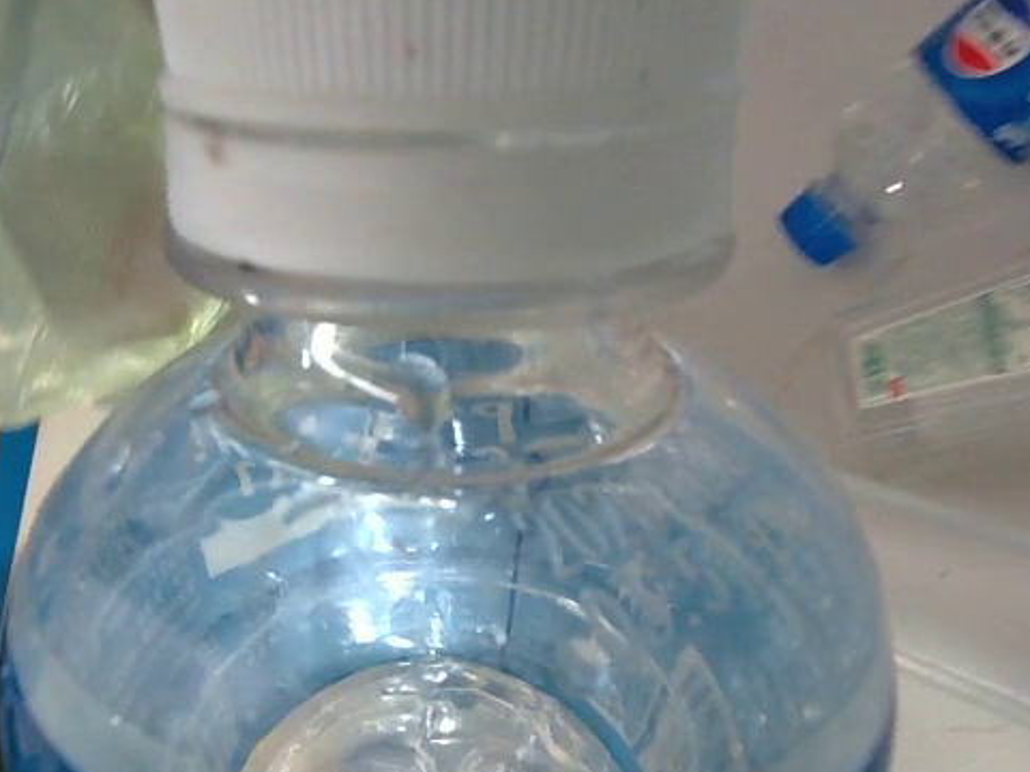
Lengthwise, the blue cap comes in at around 3 centimeters.
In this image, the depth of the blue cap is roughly 33 centimeters.
